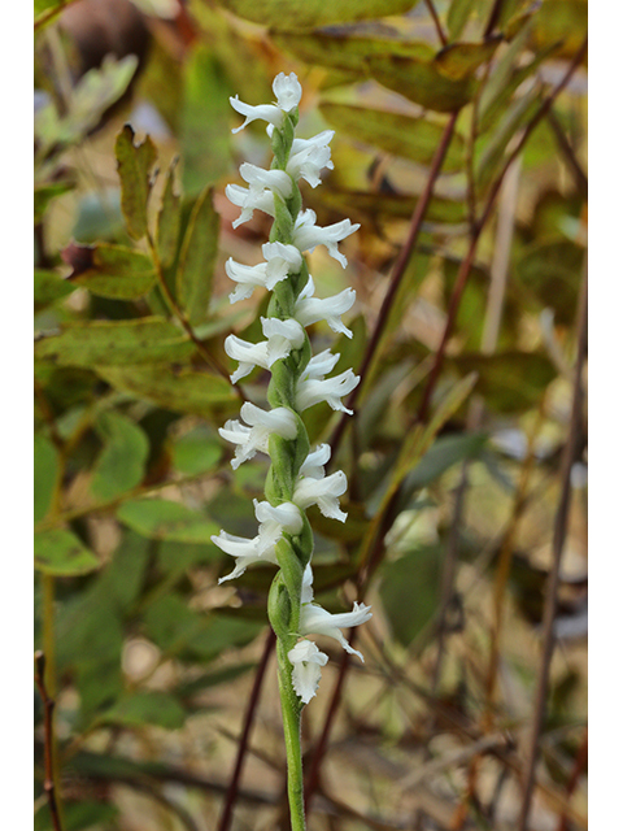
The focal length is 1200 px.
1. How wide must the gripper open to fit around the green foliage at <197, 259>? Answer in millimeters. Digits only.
7
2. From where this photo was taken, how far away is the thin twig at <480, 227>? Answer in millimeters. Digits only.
286
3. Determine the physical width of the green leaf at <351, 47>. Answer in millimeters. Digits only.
11
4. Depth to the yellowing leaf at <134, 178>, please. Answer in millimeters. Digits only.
245
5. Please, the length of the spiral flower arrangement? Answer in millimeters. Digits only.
118
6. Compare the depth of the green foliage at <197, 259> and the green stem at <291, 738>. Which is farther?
green foliage
